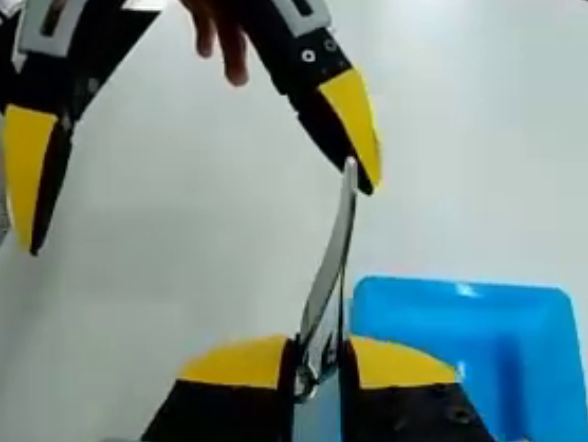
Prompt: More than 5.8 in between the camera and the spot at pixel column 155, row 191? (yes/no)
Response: yes

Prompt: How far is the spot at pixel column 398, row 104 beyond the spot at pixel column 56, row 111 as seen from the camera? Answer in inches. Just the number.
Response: 9.7

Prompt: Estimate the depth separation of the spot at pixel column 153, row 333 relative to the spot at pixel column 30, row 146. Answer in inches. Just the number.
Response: 4.5

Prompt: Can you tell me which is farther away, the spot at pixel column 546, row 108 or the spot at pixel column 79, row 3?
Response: spot at pixel column 546, row 108

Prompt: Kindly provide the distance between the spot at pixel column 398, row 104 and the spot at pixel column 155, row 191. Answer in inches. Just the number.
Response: 8.8

